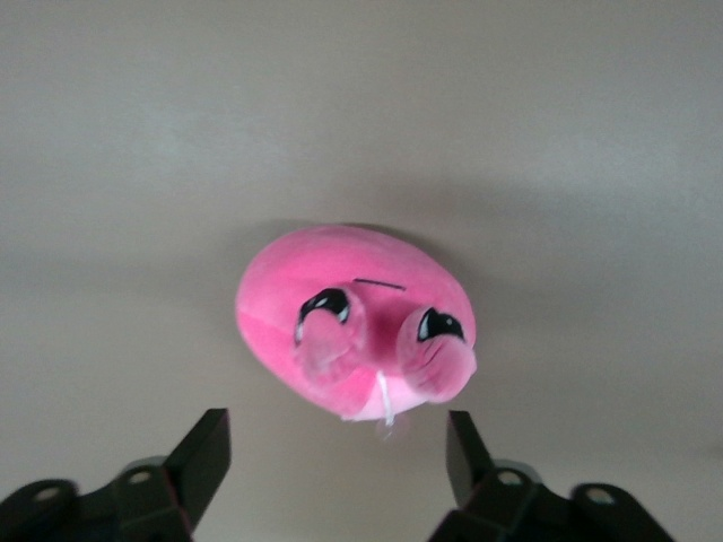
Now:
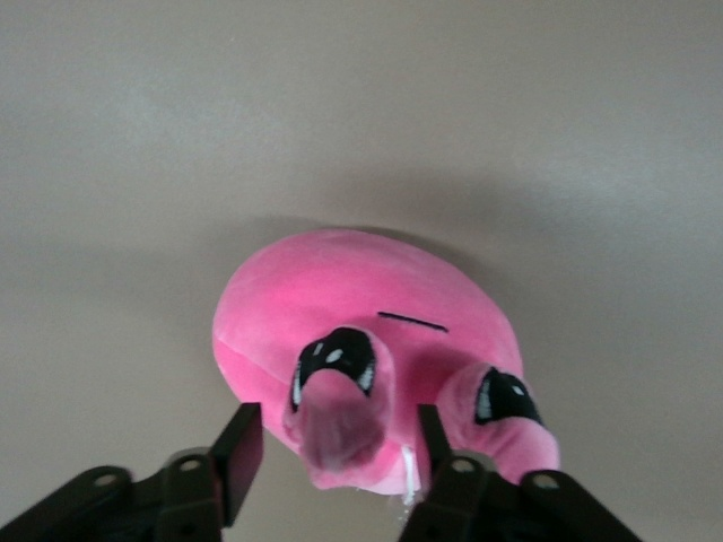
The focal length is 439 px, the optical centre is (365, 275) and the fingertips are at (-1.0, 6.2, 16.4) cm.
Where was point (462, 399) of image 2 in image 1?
[410, 329]
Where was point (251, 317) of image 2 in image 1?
[265, 291]
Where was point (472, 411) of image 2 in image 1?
[416, 335]
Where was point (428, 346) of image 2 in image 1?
[391, 299]
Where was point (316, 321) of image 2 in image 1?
[311, 288]
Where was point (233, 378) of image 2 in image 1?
[253, 339]
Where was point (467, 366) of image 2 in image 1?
[416, 310]
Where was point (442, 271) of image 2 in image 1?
[403, 249]
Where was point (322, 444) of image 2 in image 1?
[315, 355]
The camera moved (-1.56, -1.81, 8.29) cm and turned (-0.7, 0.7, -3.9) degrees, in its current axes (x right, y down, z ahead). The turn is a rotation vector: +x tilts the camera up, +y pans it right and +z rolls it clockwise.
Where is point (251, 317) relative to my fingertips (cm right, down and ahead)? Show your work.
Same point in image 1: (265, 291)
Lens distortion: small
With the camera's turn undone = (265, 291) rotated by (0.7, -0.7, 3.9) degrees = (259, 279)
Disparity in y = 279 - 317 = -38 px
Pixels from centre = 279 - 275 = 4 px
Depth = (focal length × move down - pixels from centre × move ahead) / disparity = (439 × (-1.81) - 4 × 8.29) / (-38) = (-794.59 - 33.16) / (-38) = -827.75 / (-38) = 21.8 cm
Right of the camera = (x - centre x) × depth / focal length = (251 - 365) × 21.8 / 439 = -5.7 cm
Down from the camera = (y - centre y) × depth / focal length = (317 - 275) × 21.8 / 439 = 2.1 cm
From the fingertips = (right, down, depth) - fingertips = (-5.7, 2.1, 21.8) - (-1.0, 6.2, 16.4) = (-4.7, -4.1, 5.4) cm
Between the fingers? no
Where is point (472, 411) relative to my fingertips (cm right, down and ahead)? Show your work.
Same point in image 1: (416, 335)
Lens distortion: small
With the camera's turn undone = (416, 335) rotated by (0.7, -0.7, 3.9) degrees = (406, 333)
Disparity in y = 333 - 411 = -78 px
Pixels from centre = 333 - 275 = 58 px
Depth = (focal length × move down - pixels from centre × move ahead) / disparity = (439 × (-1.81) - 58 × 8.29) / (-78) = (-794.59 - 480.82) / (-78) = -1275.41 / (-78) = 16.4 cm
Right of the camera = (x - centre x) × depth / focal length = (472 - 365) × 16.4 / 439 = 4.0 cm
Down from the camera = (y - centre y) × depth / focal length = (411 - 275) × 16.4 / 439 = 5.1 cm
From the fingertips = (right, down, depth) - fingertips = (4.0, 5.1, 16.4) - (-1.0, 6.2, 16.4) = (5.0, -1.1, 0.0) cm
Between the fingers? no
